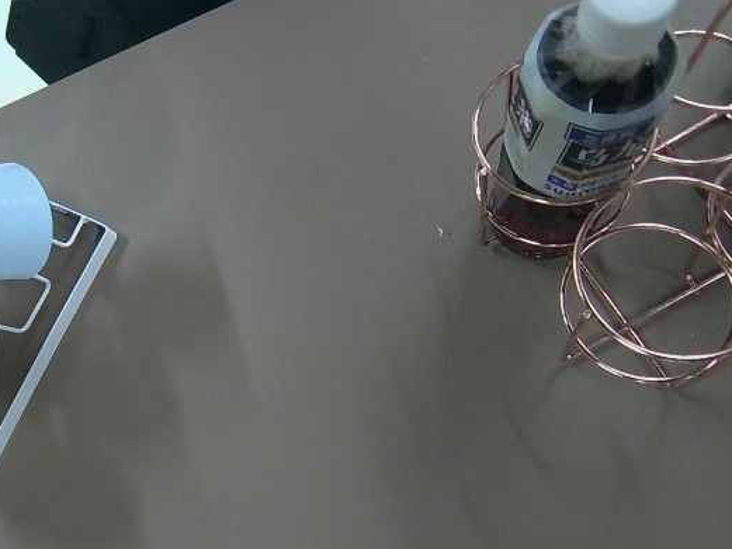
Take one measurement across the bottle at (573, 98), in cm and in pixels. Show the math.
Real span: about 5.9 cm
Endpoints: (520, 68), (647, 141)
Apparent span = sqrt((647 - 520)^2 + (141 - 68)^2) = 146 px
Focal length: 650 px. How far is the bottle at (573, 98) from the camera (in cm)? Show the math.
Depth = focal length * real span / apparent span = 650 * 5.9 / 146 = 26.3 cm
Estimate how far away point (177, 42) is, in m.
0.546
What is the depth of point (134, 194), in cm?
51.3
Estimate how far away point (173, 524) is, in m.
0.430
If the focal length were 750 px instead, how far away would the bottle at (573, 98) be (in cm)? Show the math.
Depth = focal length * real span / apparent span = 750 * 5.9 / 146 = 30.3 cm
